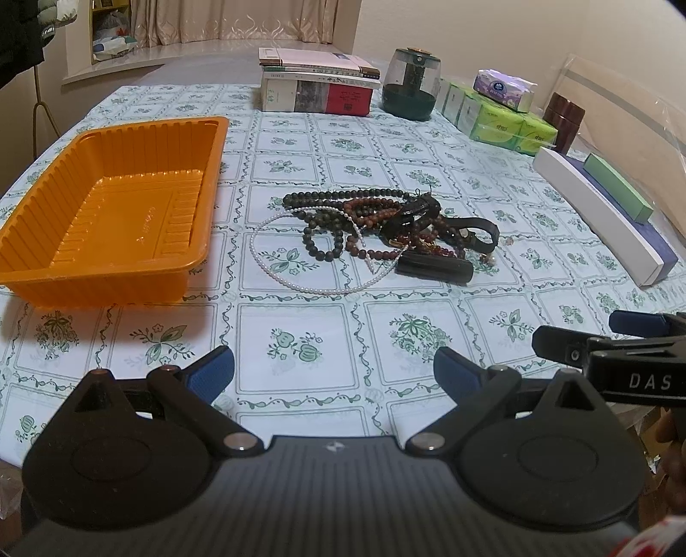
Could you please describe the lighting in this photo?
Bright and fairly even
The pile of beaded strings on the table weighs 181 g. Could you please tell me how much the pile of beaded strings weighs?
181 g
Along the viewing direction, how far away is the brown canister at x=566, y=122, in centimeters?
64.4
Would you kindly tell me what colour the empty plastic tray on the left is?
The empty plastic tray is orange.
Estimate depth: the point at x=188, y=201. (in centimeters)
32.0
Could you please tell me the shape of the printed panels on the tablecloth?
Roughly square
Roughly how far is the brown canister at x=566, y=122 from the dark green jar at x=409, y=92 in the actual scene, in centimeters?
47.9
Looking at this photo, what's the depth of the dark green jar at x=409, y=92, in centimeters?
61.7
